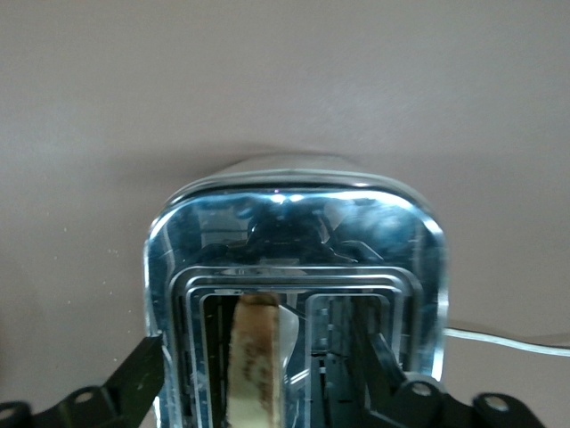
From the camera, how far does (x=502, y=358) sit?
37.0 centimetres

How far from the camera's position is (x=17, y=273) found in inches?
14.29

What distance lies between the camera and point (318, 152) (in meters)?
0.328

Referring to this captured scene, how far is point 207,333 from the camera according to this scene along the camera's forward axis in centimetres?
17.2

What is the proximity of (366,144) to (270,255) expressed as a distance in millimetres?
204

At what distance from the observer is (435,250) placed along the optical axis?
0.160 m

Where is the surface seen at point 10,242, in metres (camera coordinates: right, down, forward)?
(-0.289, 0.029, 0.356)

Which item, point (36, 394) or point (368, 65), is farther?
point (36, 394)

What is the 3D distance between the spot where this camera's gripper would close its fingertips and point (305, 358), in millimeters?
38

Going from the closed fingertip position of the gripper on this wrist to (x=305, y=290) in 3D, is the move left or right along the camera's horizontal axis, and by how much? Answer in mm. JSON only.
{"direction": "right", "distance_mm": 20}

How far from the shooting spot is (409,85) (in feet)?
1.024

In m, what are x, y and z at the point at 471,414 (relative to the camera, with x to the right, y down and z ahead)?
(0.053, 0.058, 0.099)

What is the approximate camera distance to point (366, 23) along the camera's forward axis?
0.991 feet

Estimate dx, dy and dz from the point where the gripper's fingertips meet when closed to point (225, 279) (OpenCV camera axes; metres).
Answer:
(-0.018, -0.030, -0.002)

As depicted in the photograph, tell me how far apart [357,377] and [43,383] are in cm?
37.0

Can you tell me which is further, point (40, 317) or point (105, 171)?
point (40, 317)

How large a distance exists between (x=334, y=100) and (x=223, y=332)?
0.750 feet

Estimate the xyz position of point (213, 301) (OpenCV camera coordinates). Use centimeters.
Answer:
(-3.7, 4.3, 17.2)

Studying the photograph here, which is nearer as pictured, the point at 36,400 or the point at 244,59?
the point at 244,59

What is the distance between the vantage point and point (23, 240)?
1.164 ft

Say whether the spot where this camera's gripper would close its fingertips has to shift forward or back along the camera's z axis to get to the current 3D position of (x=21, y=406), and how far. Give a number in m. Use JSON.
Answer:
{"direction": "back", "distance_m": 0.065}

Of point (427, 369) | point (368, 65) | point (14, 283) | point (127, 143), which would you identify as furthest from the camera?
point (14, 283)

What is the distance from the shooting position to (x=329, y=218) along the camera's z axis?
157 millimetres

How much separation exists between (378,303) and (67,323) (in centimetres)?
35.9

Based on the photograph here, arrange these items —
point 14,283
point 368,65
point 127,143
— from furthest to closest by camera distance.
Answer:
point 14,283 → point 127,143 → point 368,65

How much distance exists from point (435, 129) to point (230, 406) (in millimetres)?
285

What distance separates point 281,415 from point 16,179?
341 millimetres
